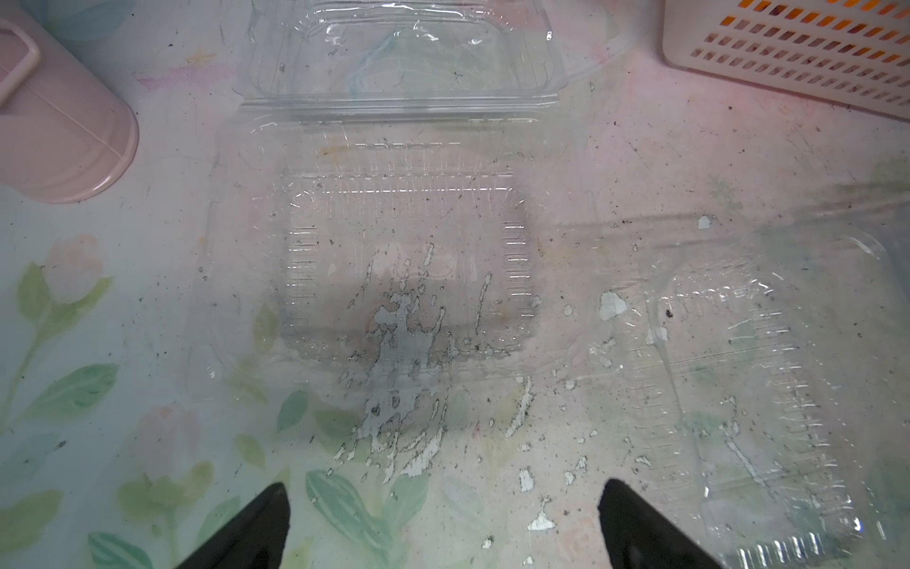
> What's the left-right and up-down distance between where the gripper is pointing and the white basket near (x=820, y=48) in centimetres? Round it. Tell me briefly.
Shift 26cm right and 14cm up.
> Camera distance of the white basket in centimetres? Round it. Tell me briefly.
Close to 23cm.
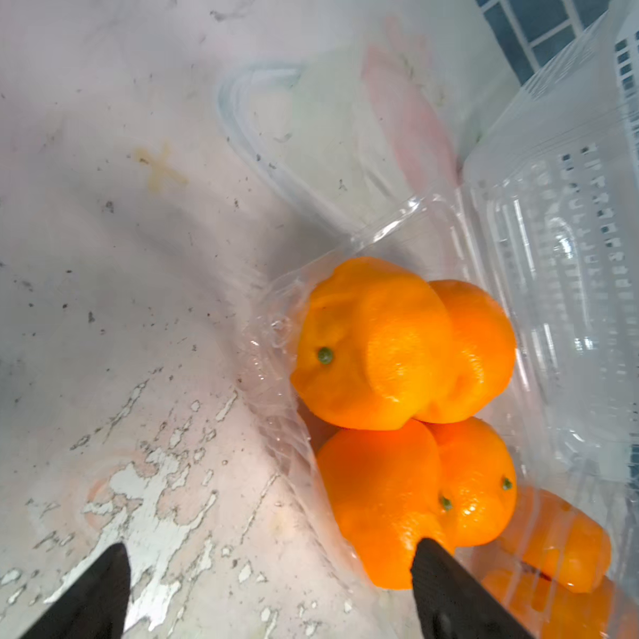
> What's the left-right and up-down distance between where the gripper is pointing and the orange near (x=374, y=340) in centimetres? Round it. Tell me briefly.
Shift 4cm right and 3cm up.
> Camera distance of the orange near (x=374, y=340) in centimetres? Round it. Tell me briefly.
Close to 14cm.
